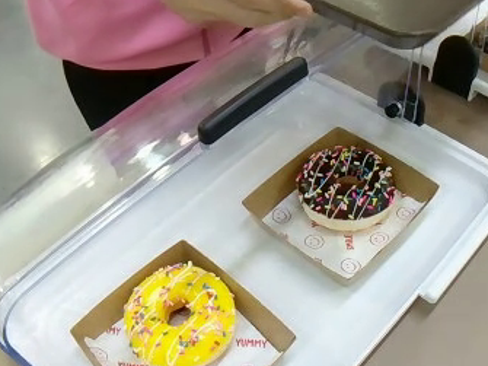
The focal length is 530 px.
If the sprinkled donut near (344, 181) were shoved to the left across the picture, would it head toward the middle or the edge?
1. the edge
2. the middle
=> 2. the middle
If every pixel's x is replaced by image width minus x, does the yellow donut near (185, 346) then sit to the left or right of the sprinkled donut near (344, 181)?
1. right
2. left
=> 1. right
